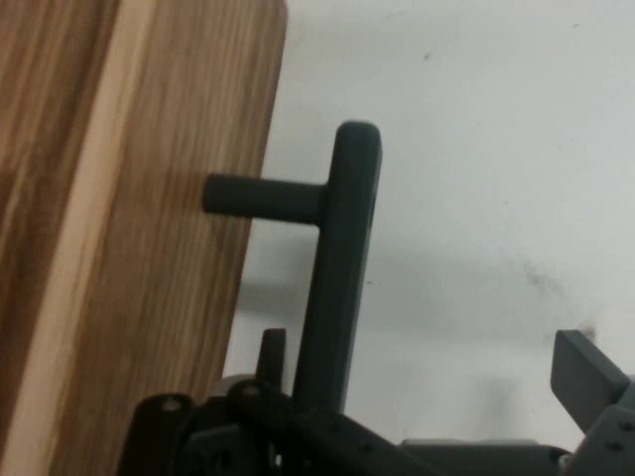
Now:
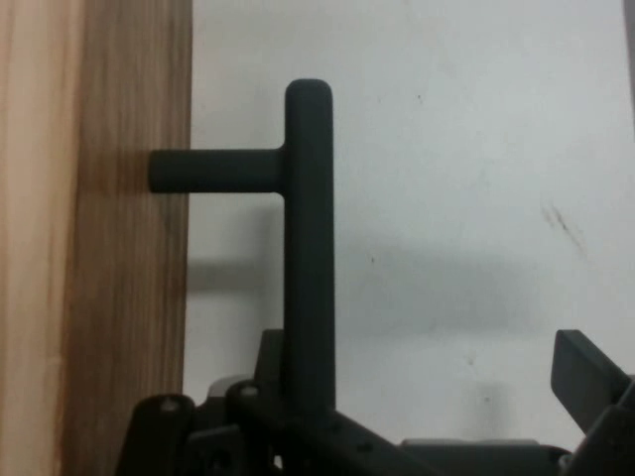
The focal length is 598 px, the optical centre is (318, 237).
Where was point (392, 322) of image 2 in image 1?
out of view
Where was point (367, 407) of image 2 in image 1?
out of view
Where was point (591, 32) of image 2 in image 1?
out of view
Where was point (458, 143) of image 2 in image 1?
out of view
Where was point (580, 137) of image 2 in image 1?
out of view
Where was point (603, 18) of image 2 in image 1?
out of view
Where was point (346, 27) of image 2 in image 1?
out of view
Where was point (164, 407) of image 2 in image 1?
on the gripper
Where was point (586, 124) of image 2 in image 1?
out of view
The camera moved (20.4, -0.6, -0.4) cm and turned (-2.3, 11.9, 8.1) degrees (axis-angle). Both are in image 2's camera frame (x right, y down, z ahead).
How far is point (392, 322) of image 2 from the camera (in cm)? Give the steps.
Match in image 1: out of view, so can't triangulate
Depth ~ 24.9 cm
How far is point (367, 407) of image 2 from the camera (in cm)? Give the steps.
Match in image 1: out of view, so can't triangulate
Depth ~ 24.3 cm
